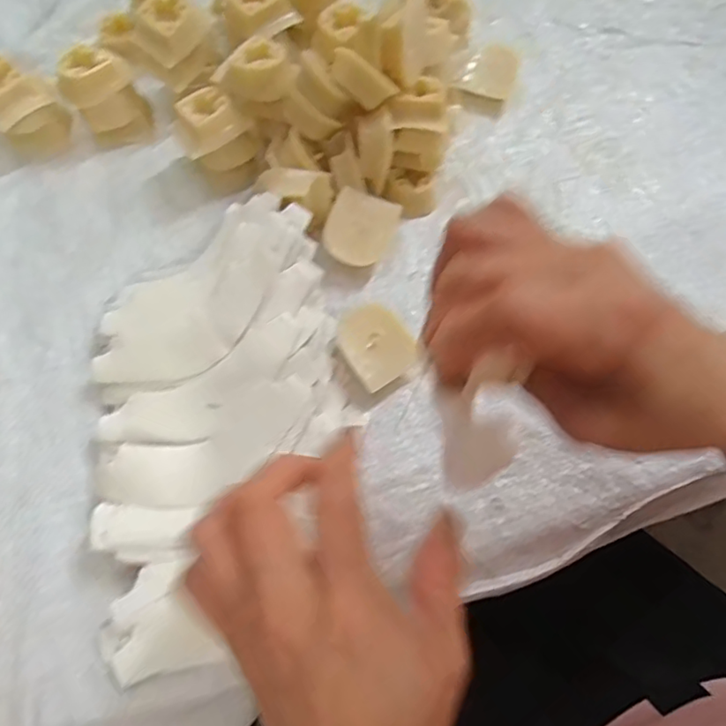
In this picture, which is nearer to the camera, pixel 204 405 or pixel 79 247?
pixel 204 405

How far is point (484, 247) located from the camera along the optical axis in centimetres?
18.5

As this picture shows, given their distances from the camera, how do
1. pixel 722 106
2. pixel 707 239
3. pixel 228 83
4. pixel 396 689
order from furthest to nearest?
pixel 722 106, pixel 707 239, pixel 228 83, pixel 396 689

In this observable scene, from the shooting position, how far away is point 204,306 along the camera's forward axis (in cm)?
30.5

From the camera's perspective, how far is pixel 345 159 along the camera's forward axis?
0.346 metres

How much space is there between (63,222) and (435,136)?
240mm

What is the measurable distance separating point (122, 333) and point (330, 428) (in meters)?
0.128

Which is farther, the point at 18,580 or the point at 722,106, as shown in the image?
the point at 722,106

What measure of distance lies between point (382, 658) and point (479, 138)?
347 millimetres

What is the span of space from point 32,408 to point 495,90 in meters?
0.371

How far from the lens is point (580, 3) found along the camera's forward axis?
1.513 feet

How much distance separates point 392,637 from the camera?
0.623ft

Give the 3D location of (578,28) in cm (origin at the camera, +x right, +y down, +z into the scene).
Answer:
(17.2, -26.7, 45.3)

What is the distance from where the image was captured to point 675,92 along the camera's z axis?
0.431 metres

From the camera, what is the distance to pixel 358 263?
0.350m

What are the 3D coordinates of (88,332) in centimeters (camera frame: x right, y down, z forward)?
(-16.2, -1.8, 33.5)

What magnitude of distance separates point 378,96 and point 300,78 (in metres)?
0.046

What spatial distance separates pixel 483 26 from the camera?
449 millimetres

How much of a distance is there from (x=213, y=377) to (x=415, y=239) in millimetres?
164

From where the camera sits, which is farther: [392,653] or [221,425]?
[221,425]

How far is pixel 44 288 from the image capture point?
343 mm

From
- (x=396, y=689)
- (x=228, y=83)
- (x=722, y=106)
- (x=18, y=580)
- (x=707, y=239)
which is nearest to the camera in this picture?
(x=396, y=689)

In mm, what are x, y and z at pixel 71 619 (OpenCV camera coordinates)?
(-138, 121, 269)
